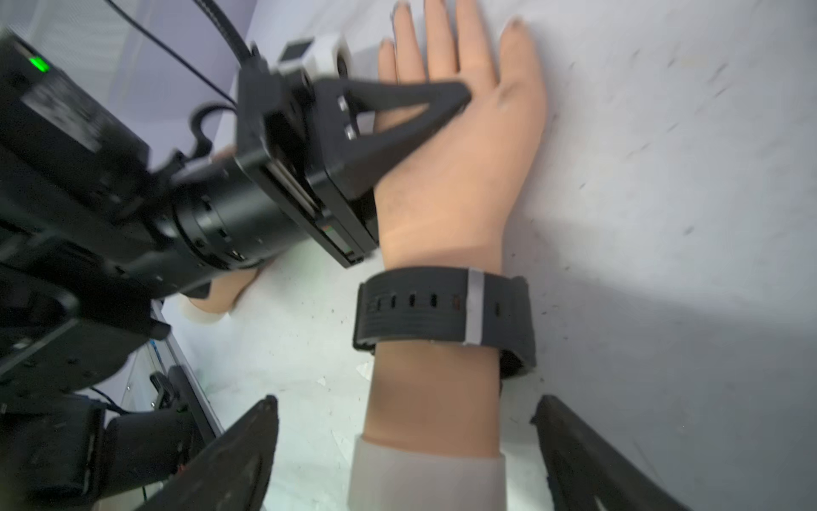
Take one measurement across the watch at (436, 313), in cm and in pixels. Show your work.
Real size ≈ 6.4 cm
Edges: (357, 299), (533, 331)
Size in the image = sqrt((533 - 357)^2 + (331 - 299)^2) = 179 px
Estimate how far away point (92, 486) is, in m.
0.231
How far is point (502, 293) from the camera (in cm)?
9.5
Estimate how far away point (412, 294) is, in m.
0.096
